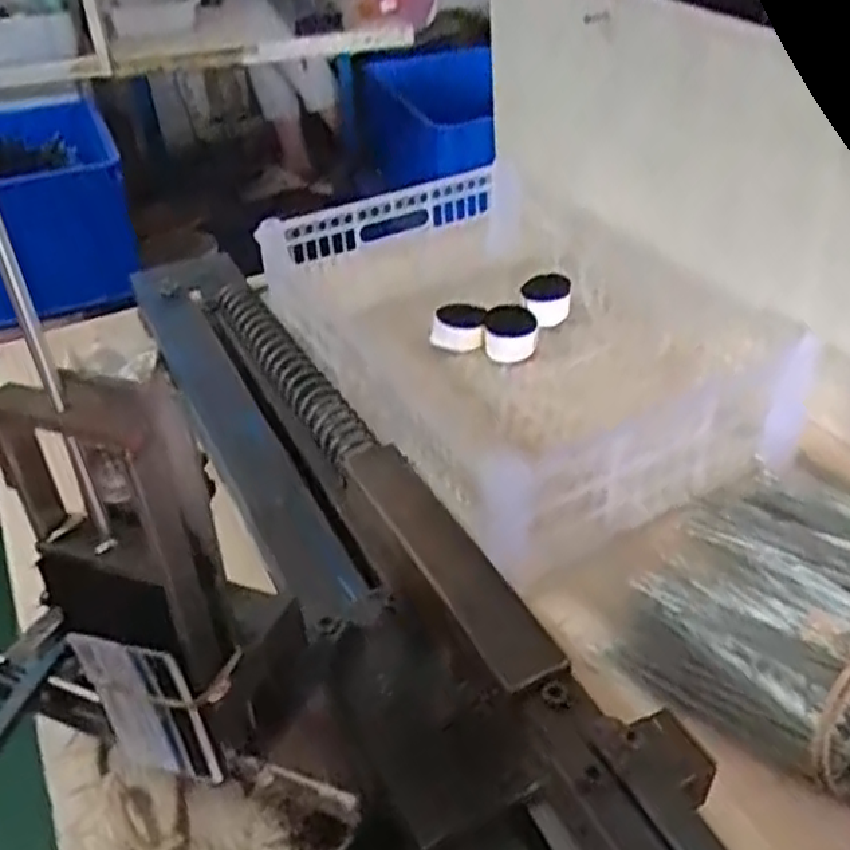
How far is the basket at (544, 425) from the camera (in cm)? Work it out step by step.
Edge pixels: (257, 232), (795, 442)
Physical size ≈ 47.7 cm
Size in the image = √((795 - 257)² + (442 - 232)²) = 578 px
Focal length ≈ 880 px
Depth = focal length · physical size / size in the image = 880 · 47.7 / 578 = 72.6 cm
